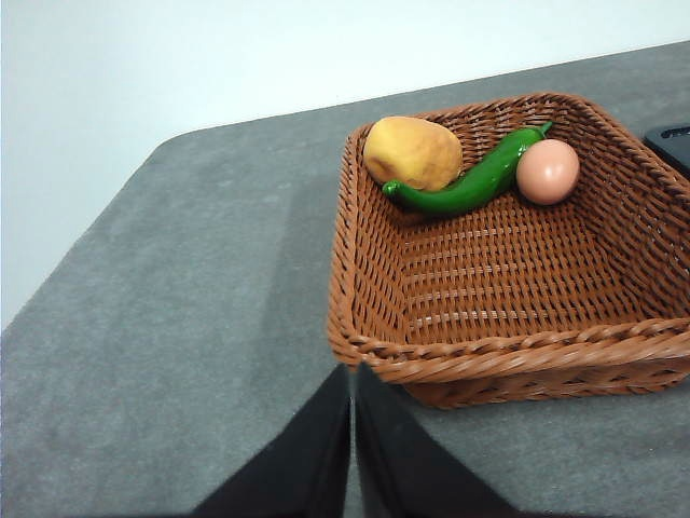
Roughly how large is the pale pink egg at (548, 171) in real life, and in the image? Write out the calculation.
Physical size ≈ 5.0 cm
Endpoints: (548, 139), (548, 204)
Size in pixels = 204 - 139 = 65 px
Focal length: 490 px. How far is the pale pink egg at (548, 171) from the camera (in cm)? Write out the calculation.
Depth = focal length × physical size / size in pixels = 490 × 5.0 / 65 = 37.7 cm
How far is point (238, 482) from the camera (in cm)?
7.4
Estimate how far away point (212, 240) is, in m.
0.436
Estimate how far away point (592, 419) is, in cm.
23.0
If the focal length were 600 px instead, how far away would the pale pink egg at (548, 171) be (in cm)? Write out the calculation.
Depth = focal length × physical size / size in pixels = 600 × 5.0 / 65 = 46.2 cm
